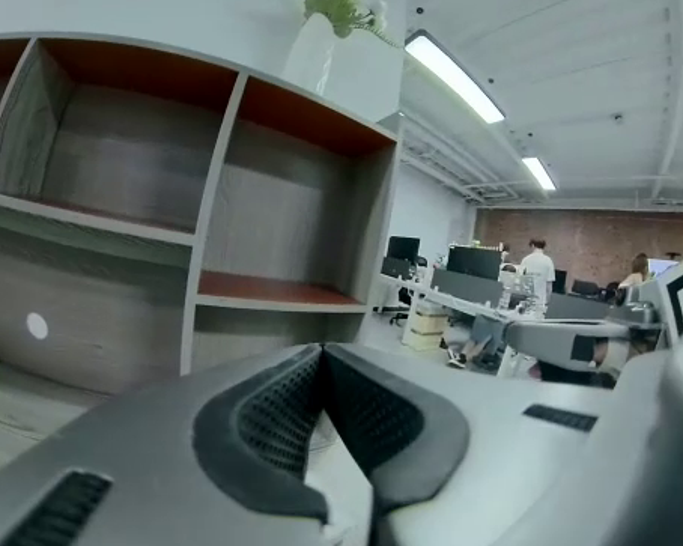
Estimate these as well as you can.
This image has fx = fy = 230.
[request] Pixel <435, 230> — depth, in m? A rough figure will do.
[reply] 4.08 meters
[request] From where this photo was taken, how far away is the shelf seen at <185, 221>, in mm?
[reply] 300 millimeters
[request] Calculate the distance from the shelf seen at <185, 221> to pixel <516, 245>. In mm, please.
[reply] 5190 millimeters
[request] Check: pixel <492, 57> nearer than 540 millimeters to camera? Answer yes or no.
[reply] no
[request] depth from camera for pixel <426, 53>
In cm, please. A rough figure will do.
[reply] 103 centimeters
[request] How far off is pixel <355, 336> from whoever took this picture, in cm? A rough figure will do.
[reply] 37 centimeters
